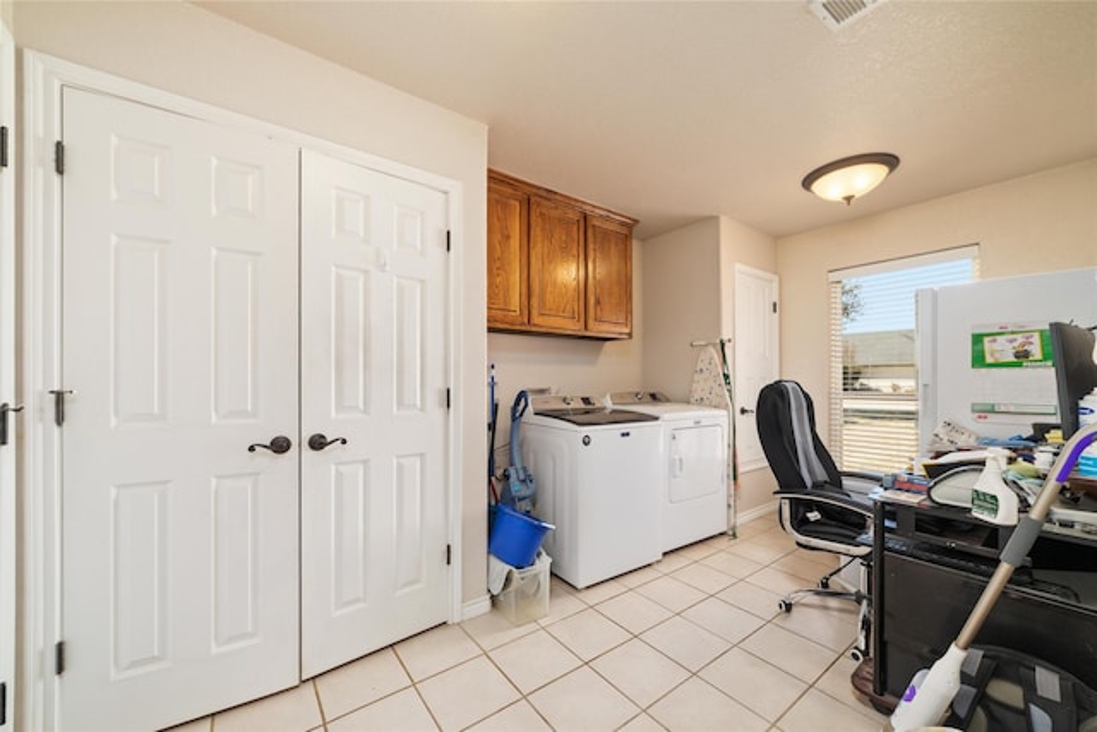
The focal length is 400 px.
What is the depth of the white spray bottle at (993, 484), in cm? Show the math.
Edge pixels: (999, 448), (994, 524)
True size ≈ 20.4 cm
Size in pixels = √((999 - 994)² + (524 - 448)²) = 76 px
Depth = focal length × true size / size in pixels = 400 × 20.4 / 76 = 107.4 cm
